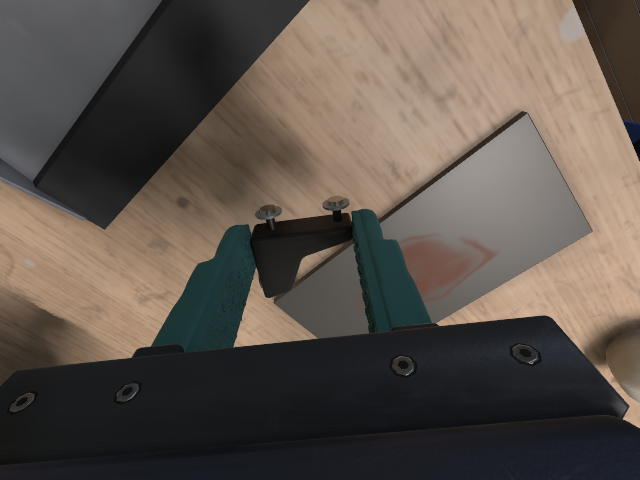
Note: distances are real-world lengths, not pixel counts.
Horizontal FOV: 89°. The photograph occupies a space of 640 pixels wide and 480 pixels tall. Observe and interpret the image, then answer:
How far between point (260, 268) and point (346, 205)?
0.048 meters

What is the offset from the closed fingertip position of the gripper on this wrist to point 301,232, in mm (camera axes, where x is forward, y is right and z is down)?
(-10, 0, -1)

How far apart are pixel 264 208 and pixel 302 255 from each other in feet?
0.087

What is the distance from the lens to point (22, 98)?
0.575 feet

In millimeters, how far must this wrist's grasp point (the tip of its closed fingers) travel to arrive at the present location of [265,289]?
31

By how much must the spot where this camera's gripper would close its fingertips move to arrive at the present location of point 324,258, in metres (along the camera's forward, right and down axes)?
(0.080, 0.011, 0.015)

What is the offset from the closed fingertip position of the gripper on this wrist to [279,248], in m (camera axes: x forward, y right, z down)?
(-0.008, -0.010, 0.006)

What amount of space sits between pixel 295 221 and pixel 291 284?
0.098 ft

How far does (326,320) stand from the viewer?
0.830 feet

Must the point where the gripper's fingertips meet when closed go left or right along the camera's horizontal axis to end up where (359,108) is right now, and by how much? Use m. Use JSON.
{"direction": "right", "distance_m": 0.030}

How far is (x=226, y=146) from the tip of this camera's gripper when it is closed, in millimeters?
82

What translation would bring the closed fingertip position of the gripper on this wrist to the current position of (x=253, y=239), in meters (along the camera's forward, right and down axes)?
(-0.009, -0.021, 0.002)

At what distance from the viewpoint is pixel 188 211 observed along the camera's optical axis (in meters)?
0.213

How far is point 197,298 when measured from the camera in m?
0.103

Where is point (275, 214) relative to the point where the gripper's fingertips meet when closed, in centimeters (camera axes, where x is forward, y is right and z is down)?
(-1.1, -1.1, -0.9)

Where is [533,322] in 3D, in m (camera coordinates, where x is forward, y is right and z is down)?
(0.062, 0.040, 0.016)

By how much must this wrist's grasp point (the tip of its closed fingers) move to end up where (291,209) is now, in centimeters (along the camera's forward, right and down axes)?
(6.1, -1.1, -1.8)

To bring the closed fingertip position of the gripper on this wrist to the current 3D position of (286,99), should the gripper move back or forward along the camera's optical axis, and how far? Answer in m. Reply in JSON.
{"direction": "forward", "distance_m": 0.028}

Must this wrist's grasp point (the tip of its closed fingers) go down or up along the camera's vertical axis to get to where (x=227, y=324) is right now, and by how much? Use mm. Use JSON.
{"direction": "down", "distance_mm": 30}

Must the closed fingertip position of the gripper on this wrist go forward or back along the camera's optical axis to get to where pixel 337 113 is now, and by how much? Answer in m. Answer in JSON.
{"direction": "forward", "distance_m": 0.032}
